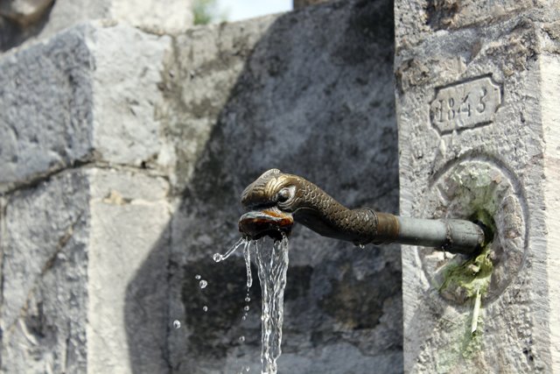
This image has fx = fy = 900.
Find the depth of the inscription '1843' located at <465, 105>. Measure in centimetres. By my estimate, the inscription '1843' located at <465, 105> is 107.0 cm from the camera.
Any idea how far the circular stone carving located at <472, 203> is from the metal pipe located at <340, 220> in centimetres? The straight-line distance between the circular stone carving located at <472, 203> and the metal pipe located at <340, 220> is 19.6 cm.
How far is the metal pipe located at <340, 220> from where the picture was taken in centimetres? The camera is separated from the metal pipe located at <340, 220> by 96.2 cm.
What is the distance between the camera and the surface at <333, 64> in centimetres? In this image, the depth of the surface at <333, 64> is roughly 145.1 cm.
